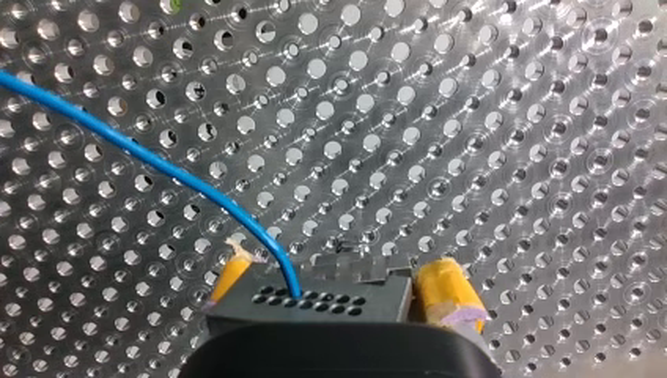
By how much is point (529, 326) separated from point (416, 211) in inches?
3.90

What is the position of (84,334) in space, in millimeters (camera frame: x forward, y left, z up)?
(280, 148, -78)

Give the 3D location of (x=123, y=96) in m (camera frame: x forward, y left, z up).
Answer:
(0.234, 0.104, 0.052)

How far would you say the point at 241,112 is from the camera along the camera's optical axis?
0.23 metres

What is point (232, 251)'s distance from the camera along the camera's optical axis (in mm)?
261

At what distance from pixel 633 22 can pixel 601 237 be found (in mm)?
108

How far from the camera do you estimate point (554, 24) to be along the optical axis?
21.9 cm

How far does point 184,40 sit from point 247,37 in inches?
1.18

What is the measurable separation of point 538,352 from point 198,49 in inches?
9.89

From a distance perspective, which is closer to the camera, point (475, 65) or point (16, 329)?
point (475, 65)

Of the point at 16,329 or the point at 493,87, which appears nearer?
the point at 493,87

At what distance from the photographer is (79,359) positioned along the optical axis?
28.6 cm

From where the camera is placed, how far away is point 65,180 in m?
0.25

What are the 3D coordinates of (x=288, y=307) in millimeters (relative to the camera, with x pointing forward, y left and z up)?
(124, 12, -28)

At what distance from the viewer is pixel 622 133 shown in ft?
0.77

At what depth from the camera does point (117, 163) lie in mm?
246

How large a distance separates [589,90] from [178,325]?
252 millimetres

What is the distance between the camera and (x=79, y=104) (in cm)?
23.5

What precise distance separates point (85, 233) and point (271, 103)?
126 millimetres

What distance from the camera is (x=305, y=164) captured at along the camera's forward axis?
9.58 inches
